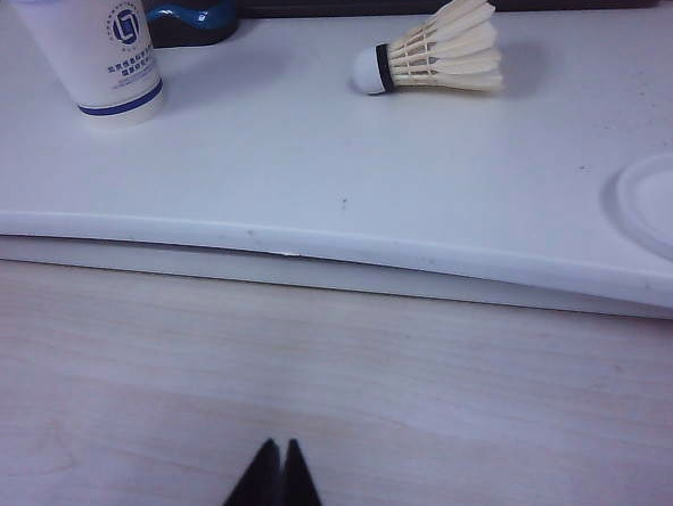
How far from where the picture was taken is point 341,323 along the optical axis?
0.285m

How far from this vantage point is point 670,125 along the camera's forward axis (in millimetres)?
267

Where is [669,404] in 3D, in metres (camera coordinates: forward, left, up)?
(0.238, -0.151, -0.069)

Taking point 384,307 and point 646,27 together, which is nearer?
point 384,307

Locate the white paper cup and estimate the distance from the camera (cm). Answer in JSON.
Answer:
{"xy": [87, 43], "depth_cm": 28.6}

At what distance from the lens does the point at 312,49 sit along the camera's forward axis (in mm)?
381

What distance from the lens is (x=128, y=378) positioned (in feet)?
0.895

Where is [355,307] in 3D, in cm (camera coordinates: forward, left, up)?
(29.1, -1.1, -3.0)

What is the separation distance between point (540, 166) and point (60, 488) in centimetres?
27.0

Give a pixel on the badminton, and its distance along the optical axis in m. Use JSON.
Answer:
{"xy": [428, 50], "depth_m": 0.294}

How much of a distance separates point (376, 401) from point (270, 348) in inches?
2.54

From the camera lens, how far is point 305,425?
0.805 feet

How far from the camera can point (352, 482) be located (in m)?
0.225

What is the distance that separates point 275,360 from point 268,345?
1.1 cm

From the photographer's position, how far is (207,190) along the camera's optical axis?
278mm

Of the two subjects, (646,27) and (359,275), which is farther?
(646,27)

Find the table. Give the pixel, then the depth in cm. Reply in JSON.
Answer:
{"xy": [305, 168], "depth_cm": 28.1}

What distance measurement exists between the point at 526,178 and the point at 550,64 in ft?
0.375

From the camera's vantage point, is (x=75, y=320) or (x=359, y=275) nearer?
(x=359, y=275)

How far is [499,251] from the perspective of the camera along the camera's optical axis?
0.743ft
